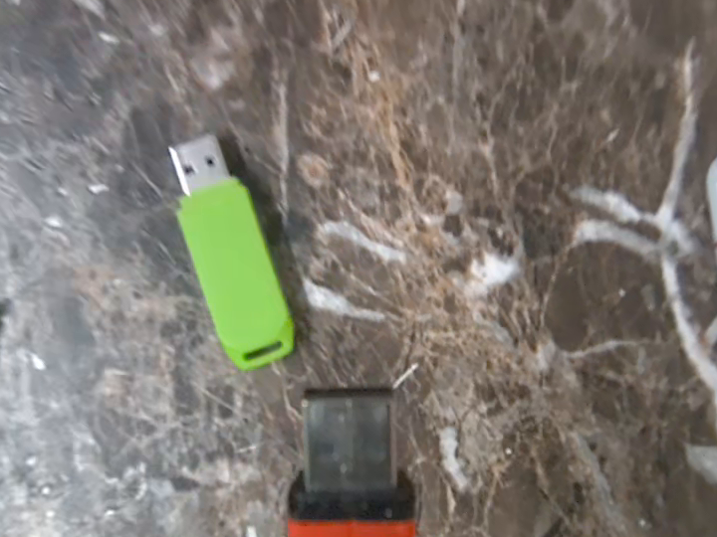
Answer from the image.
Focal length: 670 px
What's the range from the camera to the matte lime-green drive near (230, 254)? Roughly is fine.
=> 17 cm
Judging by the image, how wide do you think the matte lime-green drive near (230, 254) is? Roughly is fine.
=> 2 cm
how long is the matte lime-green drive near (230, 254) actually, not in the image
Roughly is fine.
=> 6 cm
